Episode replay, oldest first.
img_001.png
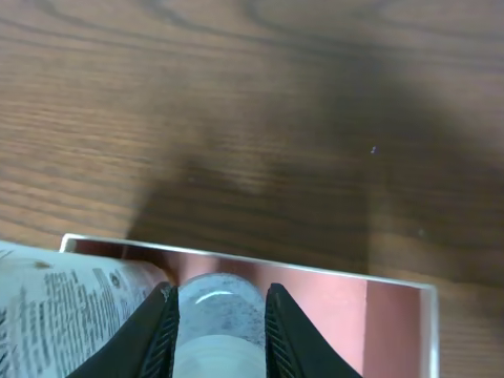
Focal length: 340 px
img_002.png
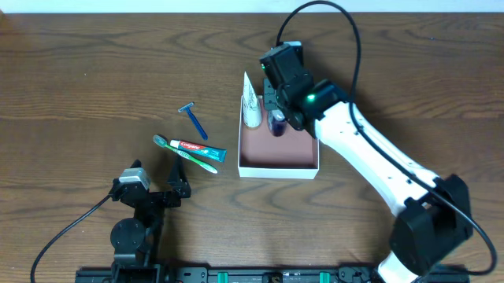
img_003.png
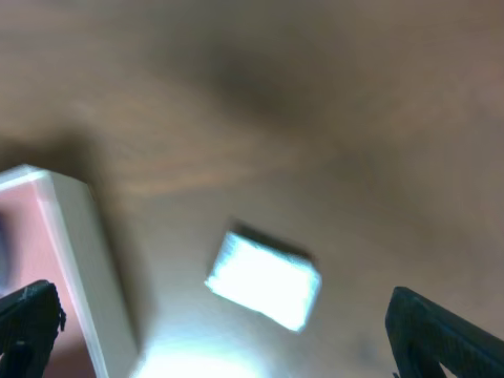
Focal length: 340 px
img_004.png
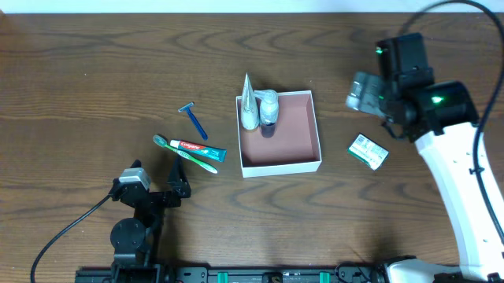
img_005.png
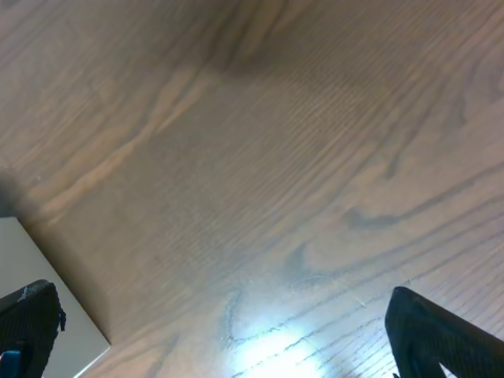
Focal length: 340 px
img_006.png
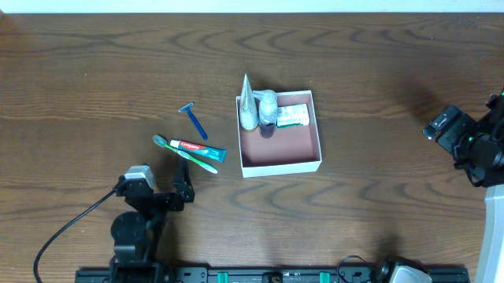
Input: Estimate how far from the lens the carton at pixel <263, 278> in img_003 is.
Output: It's about 34.0 cm away.
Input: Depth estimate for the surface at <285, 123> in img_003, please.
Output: I'd estimate 35.9 cm.
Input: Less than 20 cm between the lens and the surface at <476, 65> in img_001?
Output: no
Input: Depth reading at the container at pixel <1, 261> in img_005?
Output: 31.2 cm, roughly.
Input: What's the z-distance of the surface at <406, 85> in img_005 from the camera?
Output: Roughly 32.6 cm.
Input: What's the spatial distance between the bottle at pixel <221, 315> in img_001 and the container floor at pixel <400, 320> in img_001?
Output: Around 14.3 cm.
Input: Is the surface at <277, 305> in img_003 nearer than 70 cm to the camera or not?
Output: yes
